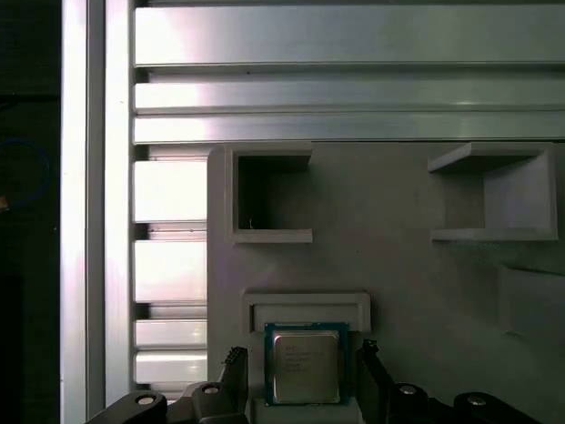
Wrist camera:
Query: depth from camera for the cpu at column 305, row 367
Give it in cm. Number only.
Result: 15.7
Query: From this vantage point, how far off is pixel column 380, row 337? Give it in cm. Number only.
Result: 17.2
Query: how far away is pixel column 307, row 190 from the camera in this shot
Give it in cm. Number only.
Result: 17.6
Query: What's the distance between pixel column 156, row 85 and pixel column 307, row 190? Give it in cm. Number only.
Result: 9.5
